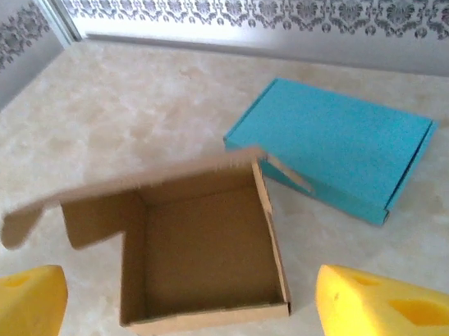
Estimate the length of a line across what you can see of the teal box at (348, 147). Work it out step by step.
True span ≈ 20.0 cm
Opposite edges: (252, 104), (410, 175)
Span in the image = √((410 − 252)² + (175 − 104)²) = 173 px
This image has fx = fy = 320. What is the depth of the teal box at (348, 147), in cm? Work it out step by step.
Distance from the camera = focal length × true span ÷ span in the image = 320 × 20.0 ÷ 173 = 37.0 cm
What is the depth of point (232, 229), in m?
0.37
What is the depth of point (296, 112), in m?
0.41
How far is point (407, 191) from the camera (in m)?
0.34
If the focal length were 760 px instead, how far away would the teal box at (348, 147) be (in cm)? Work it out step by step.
Distance from the camera = focal length × true span ÷ span in the image = 760 × 20.0 ÷ 173 = 87.9 cm
